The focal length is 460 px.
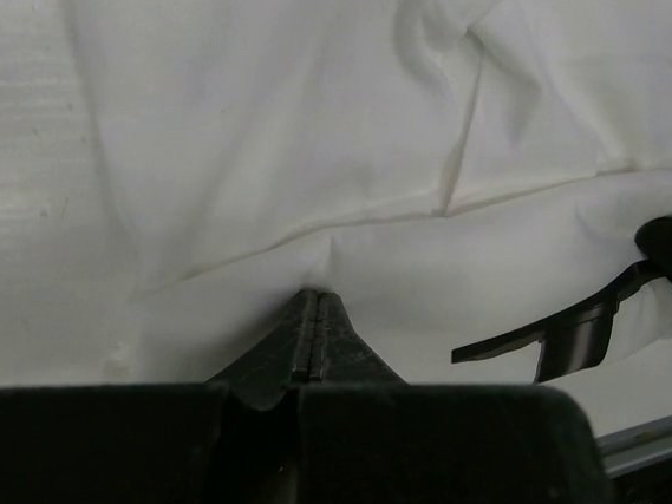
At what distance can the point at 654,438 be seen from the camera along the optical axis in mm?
307

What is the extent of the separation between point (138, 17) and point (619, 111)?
6.44 inches

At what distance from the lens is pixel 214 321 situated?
15.0cm

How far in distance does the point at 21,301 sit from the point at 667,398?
13.69 inches

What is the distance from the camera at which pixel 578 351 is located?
22.2 cm

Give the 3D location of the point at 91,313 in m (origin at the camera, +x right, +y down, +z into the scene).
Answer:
(-0.074, 0.019, 0.140)

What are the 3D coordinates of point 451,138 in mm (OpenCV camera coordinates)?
(38, -37, 150)

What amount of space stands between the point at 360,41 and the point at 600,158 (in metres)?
0.107

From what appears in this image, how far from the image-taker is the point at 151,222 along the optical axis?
5.17 inches

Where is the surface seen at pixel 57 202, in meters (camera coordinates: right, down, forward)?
(-0.075, -0.013, 0.123)

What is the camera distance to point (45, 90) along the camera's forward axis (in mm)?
111

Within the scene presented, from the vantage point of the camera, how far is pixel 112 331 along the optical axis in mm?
144

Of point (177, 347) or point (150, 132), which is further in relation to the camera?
point (177, 347)

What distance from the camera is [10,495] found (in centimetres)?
3.0

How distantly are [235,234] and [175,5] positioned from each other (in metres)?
0.063

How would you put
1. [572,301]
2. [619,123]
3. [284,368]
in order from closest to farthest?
[284,368] < [619,123] < [572,301]

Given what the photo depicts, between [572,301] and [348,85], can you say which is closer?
[348,85]

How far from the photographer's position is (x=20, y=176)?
0.117m

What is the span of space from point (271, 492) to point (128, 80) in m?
0.102

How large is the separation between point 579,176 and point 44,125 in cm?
17.5

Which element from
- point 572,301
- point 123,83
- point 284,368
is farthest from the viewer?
point 572,301

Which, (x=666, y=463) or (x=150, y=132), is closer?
(x=150, y=132)

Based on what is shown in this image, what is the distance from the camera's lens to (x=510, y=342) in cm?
20.3
